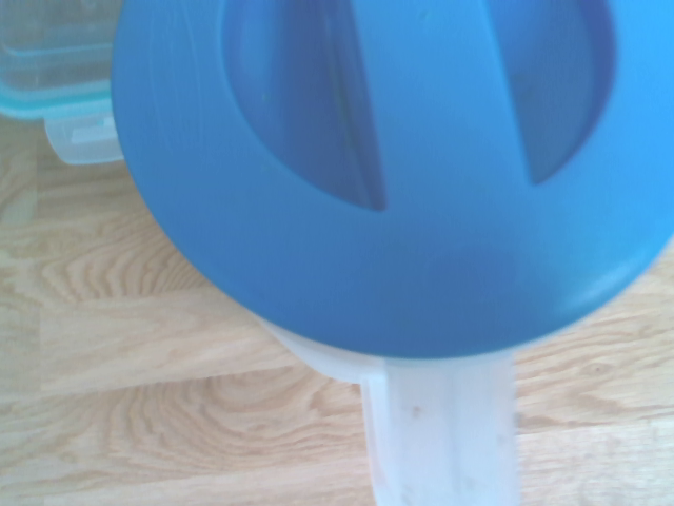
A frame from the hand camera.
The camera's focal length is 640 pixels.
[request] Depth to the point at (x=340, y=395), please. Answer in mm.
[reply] 352
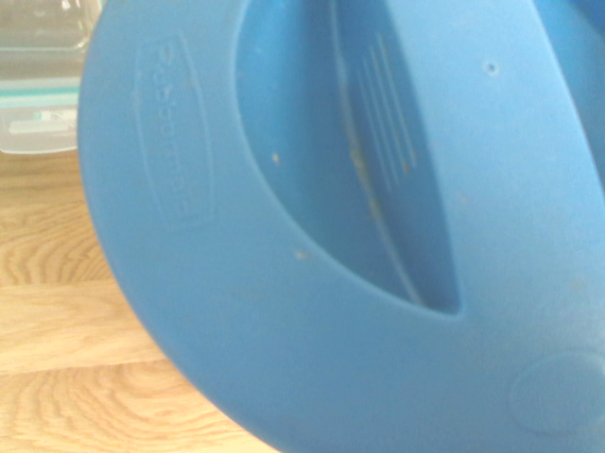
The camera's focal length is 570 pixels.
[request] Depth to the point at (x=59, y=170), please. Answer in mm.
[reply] 363
